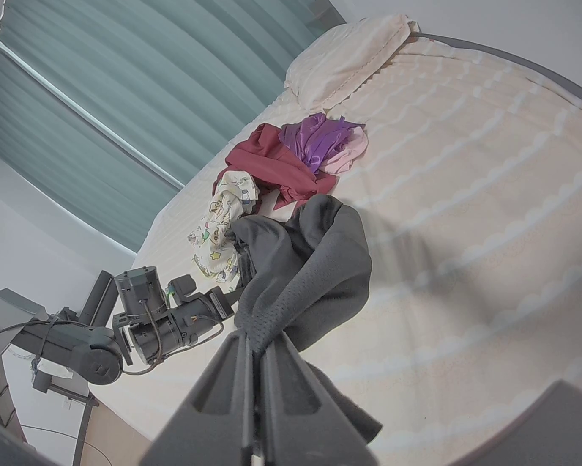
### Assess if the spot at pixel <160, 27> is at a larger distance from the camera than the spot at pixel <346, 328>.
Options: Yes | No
Yes

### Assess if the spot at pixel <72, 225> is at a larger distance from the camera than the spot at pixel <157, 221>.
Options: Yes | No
Yes

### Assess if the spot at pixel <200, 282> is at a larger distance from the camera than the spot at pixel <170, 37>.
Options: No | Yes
No

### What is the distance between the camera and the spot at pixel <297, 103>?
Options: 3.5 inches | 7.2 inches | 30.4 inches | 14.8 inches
30.4 inches

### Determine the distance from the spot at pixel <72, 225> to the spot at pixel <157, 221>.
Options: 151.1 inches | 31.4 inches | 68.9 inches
68.9 inches

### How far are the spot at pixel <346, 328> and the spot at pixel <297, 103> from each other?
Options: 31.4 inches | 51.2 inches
31.4 inches

